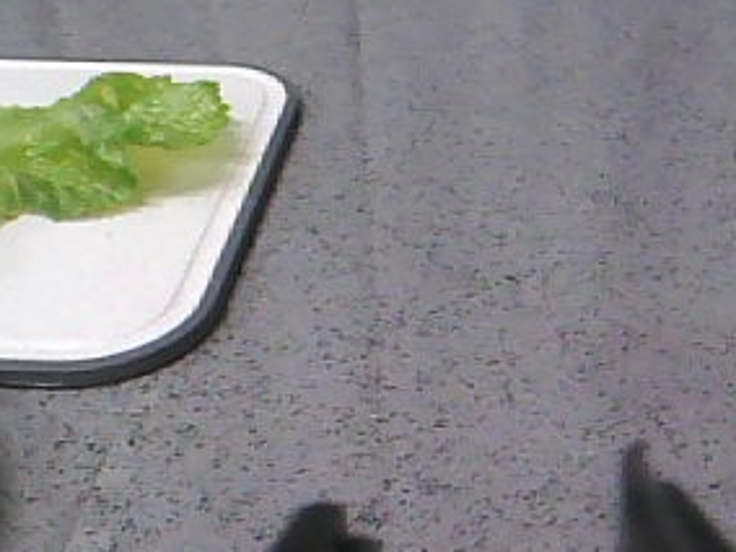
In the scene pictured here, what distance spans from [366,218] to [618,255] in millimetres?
103

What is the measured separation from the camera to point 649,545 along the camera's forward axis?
0.10 meters

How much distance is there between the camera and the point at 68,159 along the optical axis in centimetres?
52.3

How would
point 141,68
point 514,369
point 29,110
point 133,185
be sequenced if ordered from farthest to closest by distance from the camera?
point 141,68, point 29,110, point 133,185, point 514,369

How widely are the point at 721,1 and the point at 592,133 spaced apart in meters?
0.19

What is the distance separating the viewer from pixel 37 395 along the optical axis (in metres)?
0.43

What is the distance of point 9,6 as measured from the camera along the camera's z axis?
728mm

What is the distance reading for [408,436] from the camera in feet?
1.33

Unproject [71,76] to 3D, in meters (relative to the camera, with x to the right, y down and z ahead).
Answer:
(-0.143, -0.097, 0.629)

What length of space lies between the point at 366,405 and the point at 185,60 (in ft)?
0.98

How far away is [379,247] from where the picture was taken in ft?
1.65

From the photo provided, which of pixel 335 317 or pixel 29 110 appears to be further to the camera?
pixel 29 110

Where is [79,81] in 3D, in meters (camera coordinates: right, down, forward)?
(-0.138, -0.094, 0.625)

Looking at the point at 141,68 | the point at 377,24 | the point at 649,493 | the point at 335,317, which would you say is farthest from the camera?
the point at 377,24

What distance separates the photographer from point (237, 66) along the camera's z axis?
0.65 m

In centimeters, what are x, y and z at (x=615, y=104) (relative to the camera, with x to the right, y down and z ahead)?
(11.8, -8.2, 60.0)

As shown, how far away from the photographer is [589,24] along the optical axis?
0.68 meters

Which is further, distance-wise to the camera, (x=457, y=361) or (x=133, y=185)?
(x=133, y=185)

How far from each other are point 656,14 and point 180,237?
0.33m

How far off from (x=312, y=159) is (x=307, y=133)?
24mm

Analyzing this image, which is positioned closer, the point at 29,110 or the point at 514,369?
the point at 514,369

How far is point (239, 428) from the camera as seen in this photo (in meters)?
0.41

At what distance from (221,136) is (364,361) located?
0.561 feet
